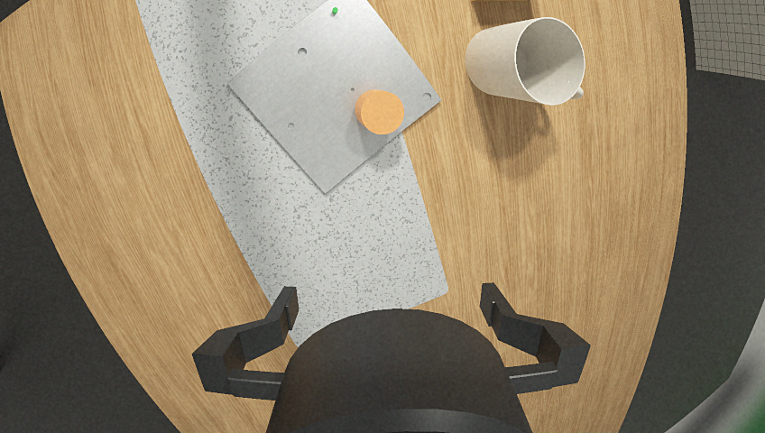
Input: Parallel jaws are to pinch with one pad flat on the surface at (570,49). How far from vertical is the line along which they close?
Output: 90°
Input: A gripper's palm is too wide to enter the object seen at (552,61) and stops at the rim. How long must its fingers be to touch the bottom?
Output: 12.0 cm
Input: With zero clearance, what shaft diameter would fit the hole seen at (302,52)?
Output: 1.1 cm
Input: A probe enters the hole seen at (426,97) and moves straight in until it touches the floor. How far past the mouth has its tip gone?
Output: 0.4 cm
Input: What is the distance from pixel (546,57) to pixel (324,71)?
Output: 27.3 cm
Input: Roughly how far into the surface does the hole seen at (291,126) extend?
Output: 0.4 cm
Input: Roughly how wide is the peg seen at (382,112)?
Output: 4.7 cm
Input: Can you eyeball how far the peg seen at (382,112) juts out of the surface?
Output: 5.1 cm
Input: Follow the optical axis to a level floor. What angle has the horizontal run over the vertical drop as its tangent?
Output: 24°
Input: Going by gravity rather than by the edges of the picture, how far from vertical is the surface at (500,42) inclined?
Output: 0°
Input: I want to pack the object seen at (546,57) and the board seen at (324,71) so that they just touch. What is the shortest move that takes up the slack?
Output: 5.1 cm
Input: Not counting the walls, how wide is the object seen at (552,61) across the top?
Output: 9.1 cm
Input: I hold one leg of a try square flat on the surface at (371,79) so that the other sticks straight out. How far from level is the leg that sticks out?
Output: 90°
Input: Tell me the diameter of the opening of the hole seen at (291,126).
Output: 0.8 cm
